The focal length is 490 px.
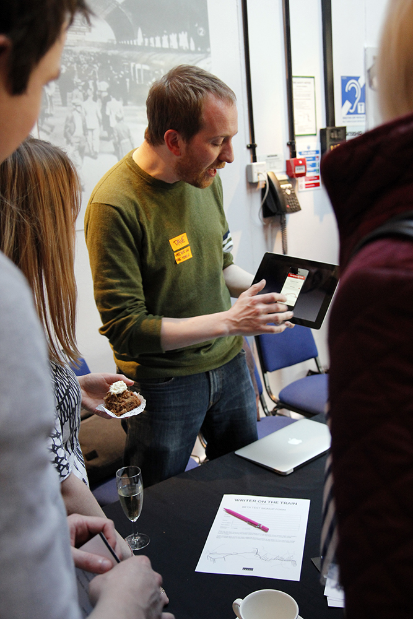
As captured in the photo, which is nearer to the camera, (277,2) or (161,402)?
(161,402)

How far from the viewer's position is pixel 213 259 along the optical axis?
1.90 meters

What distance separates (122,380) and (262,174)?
2.07 metres

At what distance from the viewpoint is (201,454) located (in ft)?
10.4

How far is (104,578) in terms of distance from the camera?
2.18 ft

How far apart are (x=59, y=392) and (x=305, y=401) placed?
1876mm

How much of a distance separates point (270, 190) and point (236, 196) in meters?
0.26

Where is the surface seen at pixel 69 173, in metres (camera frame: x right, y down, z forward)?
(-0.35, -0.35, 1.26)

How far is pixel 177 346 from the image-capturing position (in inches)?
65.9

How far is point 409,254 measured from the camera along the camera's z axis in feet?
1.48

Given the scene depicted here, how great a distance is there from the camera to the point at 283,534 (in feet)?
3.92

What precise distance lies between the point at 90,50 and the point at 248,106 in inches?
42.3

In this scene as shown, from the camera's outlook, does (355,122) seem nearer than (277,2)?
No

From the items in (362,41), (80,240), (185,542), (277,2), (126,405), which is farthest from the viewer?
(362,41)

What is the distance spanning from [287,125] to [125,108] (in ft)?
4.13

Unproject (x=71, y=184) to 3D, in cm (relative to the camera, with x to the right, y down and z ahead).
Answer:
(-35, -32, 127)

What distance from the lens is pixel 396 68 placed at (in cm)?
56

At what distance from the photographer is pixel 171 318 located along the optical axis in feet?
5.72

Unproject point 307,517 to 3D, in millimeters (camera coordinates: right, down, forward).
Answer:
(255, 526, 1246)

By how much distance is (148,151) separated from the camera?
1814mm

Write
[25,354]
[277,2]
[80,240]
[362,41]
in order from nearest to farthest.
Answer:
[25,354] → [80,240] → [277,2] → [362,41]

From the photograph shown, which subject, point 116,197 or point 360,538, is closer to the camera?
point 360,538

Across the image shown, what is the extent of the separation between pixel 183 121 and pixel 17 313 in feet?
4.69
